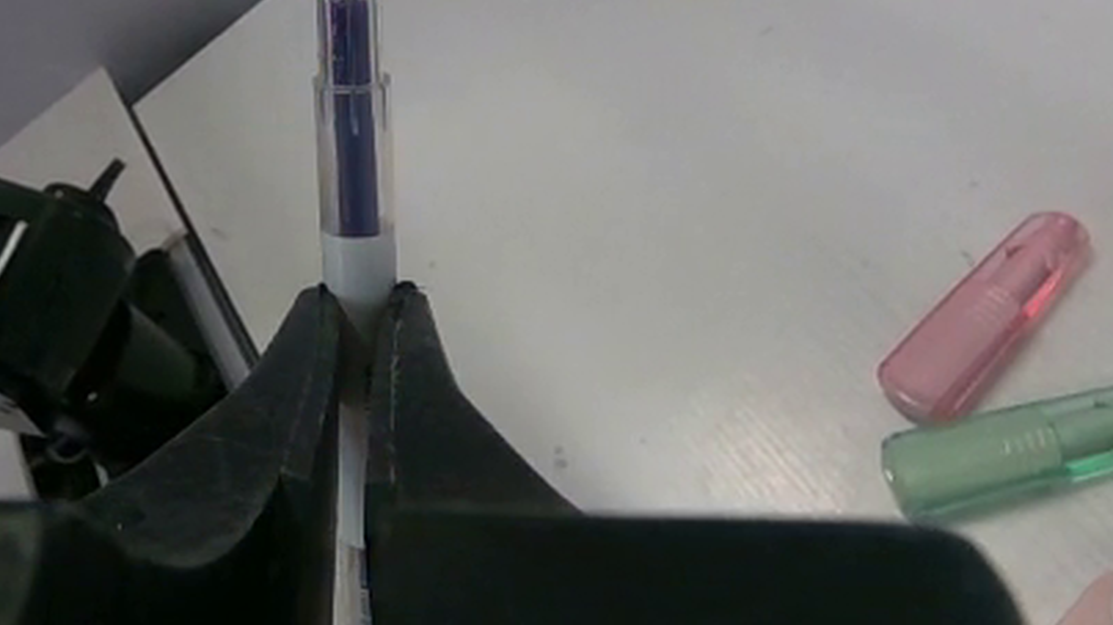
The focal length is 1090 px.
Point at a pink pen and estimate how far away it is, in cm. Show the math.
Location: (938, 370)
Opposite edges: (902, 412), (1078, 222)
Size in pixels = sqrt((1078 - 902)^2 + (412 - 222)^2) = 259 px
Physical size: about 8.7 cm
Distance from the camera = focal length * physical size / size in pixels = 1090 * 8.7 / 259 = 36.6 cm
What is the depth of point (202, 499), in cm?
7.9
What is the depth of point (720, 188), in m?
0.437
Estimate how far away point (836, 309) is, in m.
0.383
